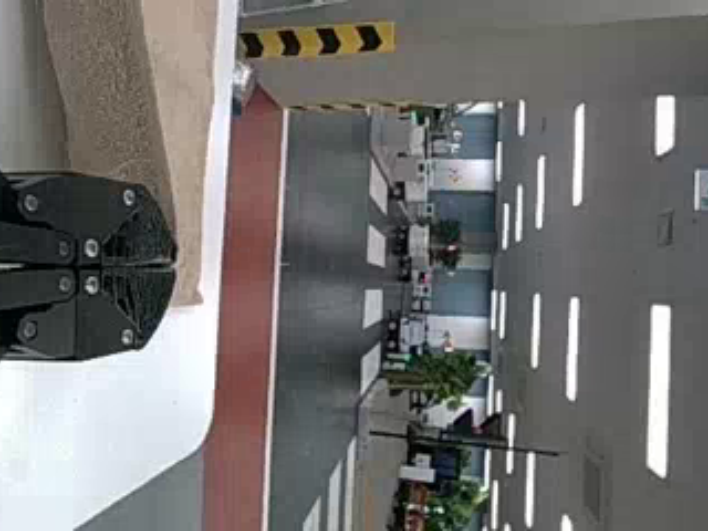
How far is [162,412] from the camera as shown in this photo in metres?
0.43

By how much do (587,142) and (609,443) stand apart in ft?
11.41

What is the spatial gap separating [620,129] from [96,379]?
5.45m

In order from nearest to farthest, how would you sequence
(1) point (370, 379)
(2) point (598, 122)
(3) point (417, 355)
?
(2) point (598, 122)
(1) point (370, 379)
(3) point (417, 355)

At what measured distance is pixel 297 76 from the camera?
2540 millimetres

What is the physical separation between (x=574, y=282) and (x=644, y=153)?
2.42 meters

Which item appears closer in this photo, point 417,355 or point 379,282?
point 379,282

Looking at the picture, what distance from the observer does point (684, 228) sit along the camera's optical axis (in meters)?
3.44

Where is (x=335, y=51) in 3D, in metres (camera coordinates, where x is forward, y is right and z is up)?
(2.220, -0.090, 0.993)

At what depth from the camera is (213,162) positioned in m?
0.51

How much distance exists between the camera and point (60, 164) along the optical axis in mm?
313

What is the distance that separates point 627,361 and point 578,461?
1.92 meters

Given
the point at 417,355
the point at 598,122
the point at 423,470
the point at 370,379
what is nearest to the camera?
the point at 598,122

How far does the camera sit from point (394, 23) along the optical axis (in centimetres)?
212.1

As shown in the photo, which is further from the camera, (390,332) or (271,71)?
(390,332)

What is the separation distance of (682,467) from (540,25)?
10.088 ft

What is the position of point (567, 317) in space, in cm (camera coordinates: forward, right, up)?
(652.3, 285.1, -69.6)

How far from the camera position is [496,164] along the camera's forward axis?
38.911 feet

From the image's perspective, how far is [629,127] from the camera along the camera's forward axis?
14.992ft

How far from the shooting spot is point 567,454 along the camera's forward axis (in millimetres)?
6102

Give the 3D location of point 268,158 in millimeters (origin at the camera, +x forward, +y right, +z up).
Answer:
(3013, -541, 678)

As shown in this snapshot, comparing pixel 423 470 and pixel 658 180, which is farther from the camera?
pixel 423 470

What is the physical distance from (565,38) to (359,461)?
5778 mm
